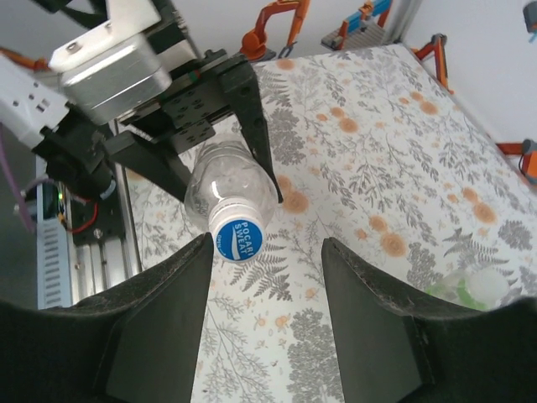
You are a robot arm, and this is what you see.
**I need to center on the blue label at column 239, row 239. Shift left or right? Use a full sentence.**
To bring the tool in line with the blue label at column 239, row 239, nudge it left.

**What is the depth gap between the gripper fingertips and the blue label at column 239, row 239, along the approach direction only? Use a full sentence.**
Along the tool axis, the blue label at column 239, row 239 sits beyond the tool tip by 1.4cm.

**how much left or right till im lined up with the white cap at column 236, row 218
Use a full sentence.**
Lining my fingers up with the white cap at column 236, row 218 takes a sideways move of 1.6cm to the left.

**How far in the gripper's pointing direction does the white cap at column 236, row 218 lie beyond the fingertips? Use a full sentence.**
The axial distance from the jaws to the white cap at column 236, row 218 is 2.1cm.

